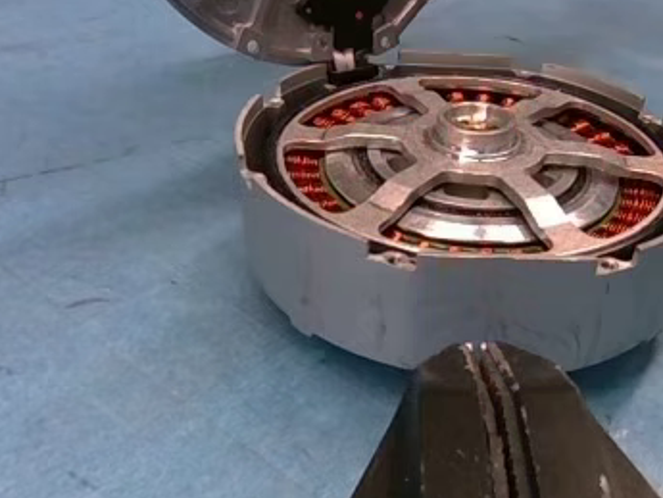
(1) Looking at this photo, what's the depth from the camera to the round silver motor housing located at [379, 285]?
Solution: Roughly 12.4 cm
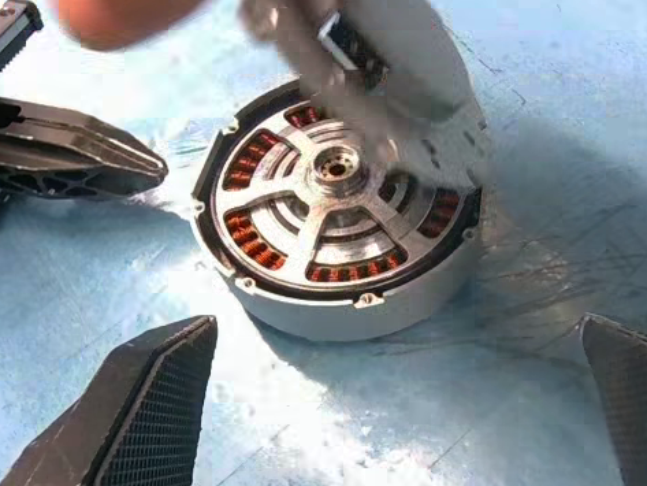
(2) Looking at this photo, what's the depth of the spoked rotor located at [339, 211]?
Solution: Roughly 16.6 cm
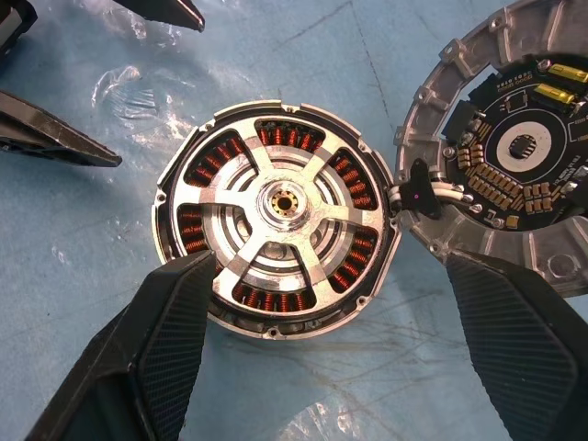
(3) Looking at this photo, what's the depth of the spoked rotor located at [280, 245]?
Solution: Roughly 13.8 cm
